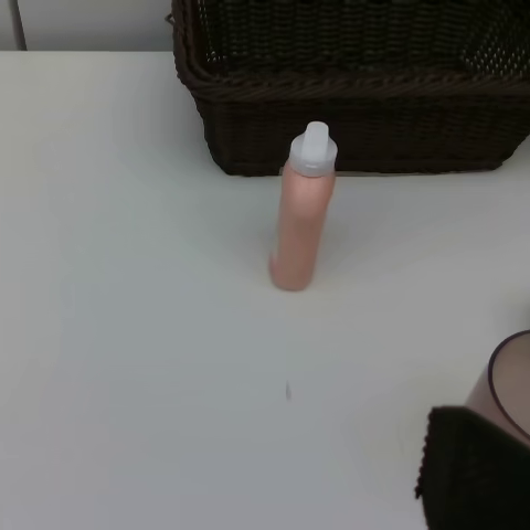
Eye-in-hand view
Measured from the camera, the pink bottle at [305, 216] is 41.1 cm away.
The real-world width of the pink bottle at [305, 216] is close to 2.9 cm.
